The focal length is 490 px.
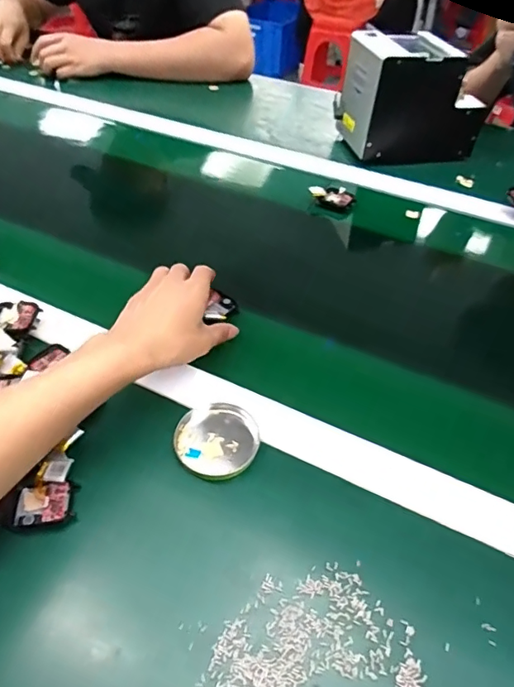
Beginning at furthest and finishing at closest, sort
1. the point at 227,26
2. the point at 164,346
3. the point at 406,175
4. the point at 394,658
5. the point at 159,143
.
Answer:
1. the point at 159,143
2. the point at 227,26
3. the point at 406,175
4. the point at 164,346
5. the point at 394,658

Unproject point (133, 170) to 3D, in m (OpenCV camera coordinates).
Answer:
(-0.323, -0.453, 1.284)

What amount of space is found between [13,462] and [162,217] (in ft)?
3.917

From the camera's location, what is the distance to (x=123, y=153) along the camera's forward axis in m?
1.251

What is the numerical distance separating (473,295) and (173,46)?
0.745 metres

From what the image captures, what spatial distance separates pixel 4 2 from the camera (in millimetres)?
960

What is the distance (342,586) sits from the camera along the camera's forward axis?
1.065 feet

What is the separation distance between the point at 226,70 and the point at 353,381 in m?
0.640

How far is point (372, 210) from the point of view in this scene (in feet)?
2.631

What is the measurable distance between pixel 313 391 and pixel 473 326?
0.437m

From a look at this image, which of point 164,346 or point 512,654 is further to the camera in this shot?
point 164,346

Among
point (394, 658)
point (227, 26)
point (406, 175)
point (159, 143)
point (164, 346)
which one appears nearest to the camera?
point (394, 658)

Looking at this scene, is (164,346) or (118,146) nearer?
(164,346)

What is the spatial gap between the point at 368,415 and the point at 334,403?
61mm

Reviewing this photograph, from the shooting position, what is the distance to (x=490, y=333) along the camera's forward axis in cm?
103.5

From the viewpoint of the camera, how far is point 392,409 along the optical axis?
759mm

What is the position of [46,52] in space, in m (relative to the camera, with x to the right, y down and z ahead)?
(-0.390, -0.538, 0.909)

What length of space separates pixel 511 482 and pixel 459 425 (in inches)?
3.87

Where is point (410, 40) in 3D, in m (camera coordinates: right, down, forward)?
(0.225, -0.445, 0.721)

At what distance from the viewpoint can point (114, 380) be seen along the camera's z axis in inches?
14.10

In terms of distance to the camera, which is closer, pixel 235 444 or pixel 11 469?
pixel 11 469

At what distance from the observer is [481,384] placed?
3.473 ft

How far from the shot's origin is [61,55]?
2.970 feet
